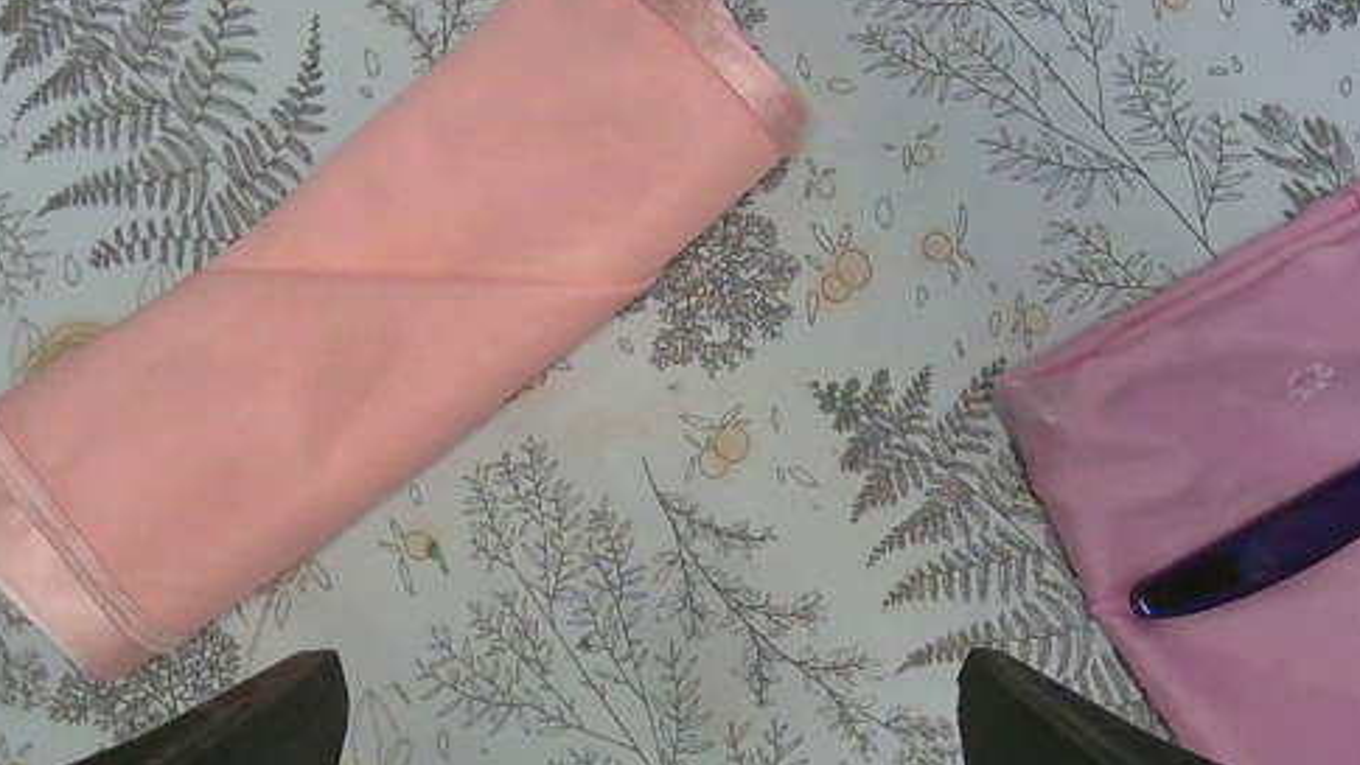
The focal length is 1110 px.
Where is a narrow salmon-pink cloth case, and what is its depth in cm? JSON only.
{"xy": [130, 494], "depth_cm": 29.4}
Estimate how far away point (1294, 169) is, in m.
0.301
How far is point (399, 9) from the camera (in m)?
0.322
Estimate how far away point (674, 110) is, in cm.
28.9
